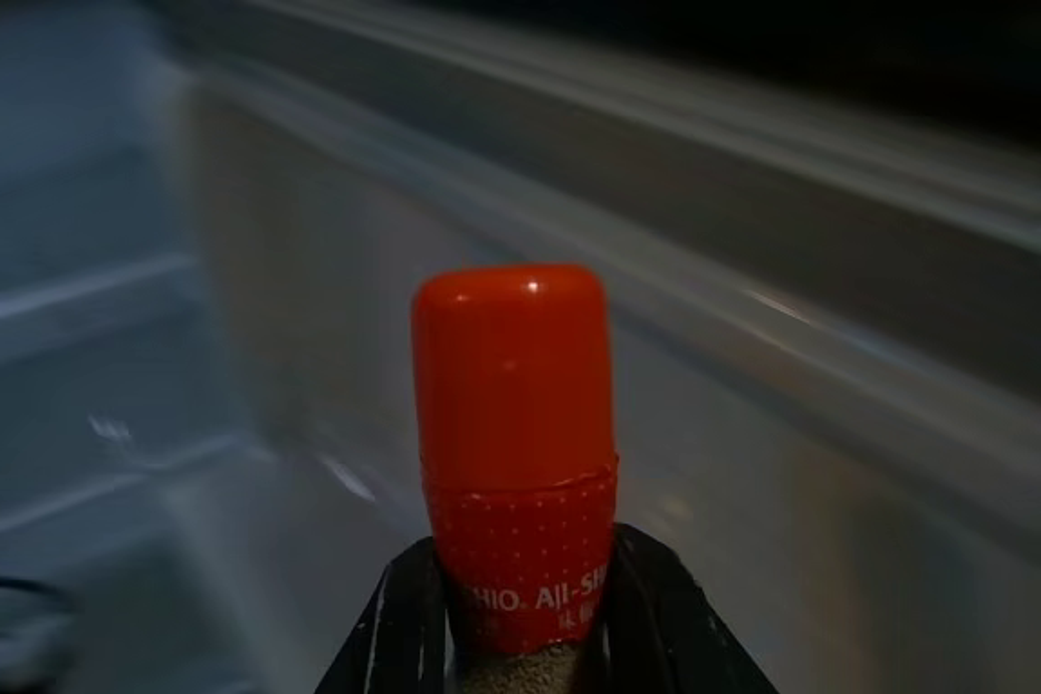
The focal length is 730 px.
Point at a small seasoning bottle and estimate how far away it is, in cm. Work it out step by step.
Location: (511, 345)
Edge pixels: (445, 574), (606, 565)
Size in pixels = sqrt((606 - 445)^2 + (574 - 565)^2) = 161 px
Actual size ≈ 1.9 cm
Depth = focal length * actual size / size in pixels = 730 * 1.9 / 161 = 8.6 cm
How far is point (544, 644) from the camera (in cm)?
8.4
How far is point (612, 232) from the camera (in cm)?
14.5
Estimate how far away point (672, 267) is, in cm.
13.5
